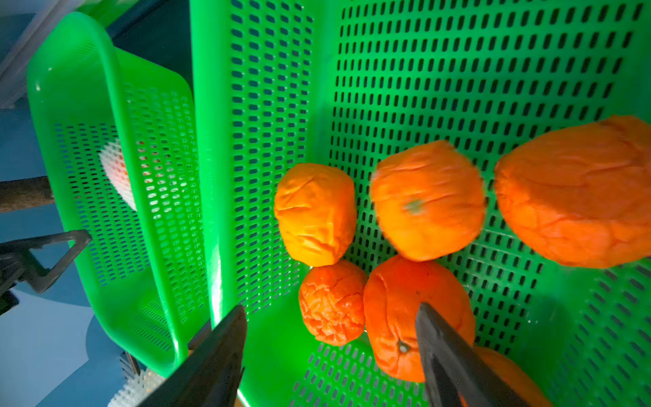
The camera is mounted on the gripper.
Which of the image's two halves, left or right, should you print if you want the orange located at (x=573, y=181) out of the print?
Left
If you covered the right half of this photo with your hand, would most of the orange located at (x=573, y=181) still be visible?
No
